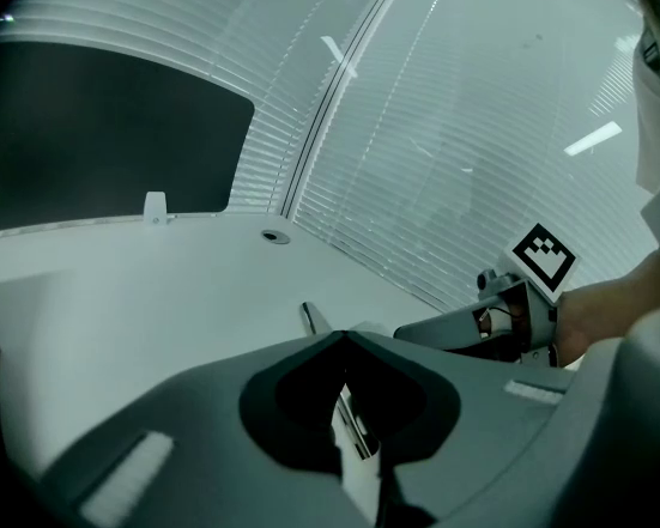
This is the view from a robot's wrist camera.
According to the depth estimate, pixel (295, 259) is 34.6 centimetres from the camera.
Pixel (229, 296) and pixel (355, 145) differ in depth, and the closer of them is pixel (229, 296).
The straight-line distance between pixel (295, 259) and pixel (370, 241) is 21.2 centimetres.
